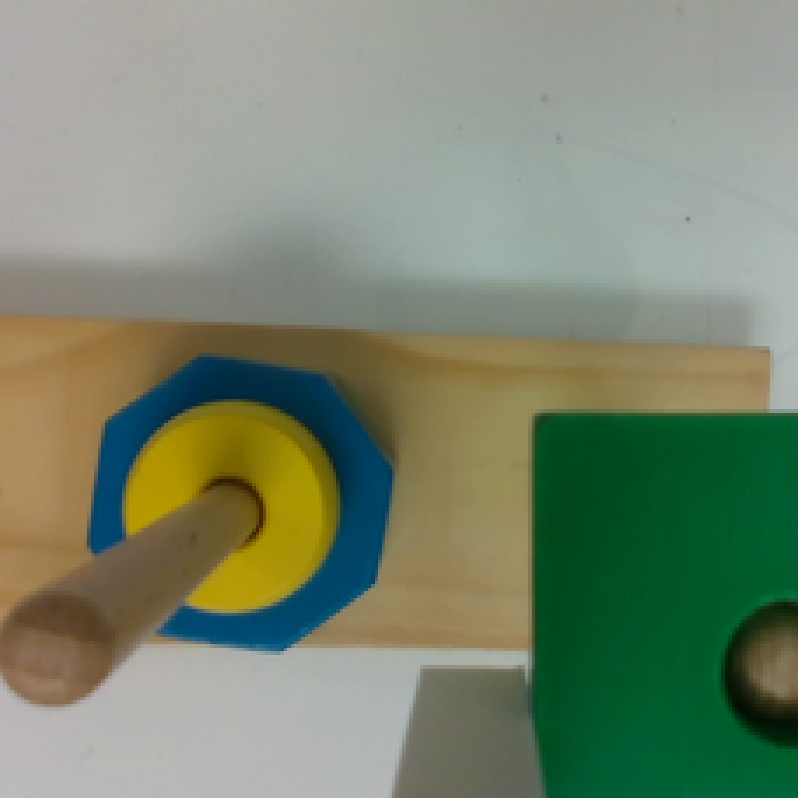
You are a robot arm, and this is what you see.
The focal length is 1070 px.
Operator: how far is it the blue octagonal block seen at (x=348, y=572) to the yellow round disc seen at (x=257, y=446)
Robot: Looks like 1.6 inches.
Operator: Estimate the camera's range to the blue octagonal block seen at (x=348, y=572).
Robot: Depth: 10.2 inches.
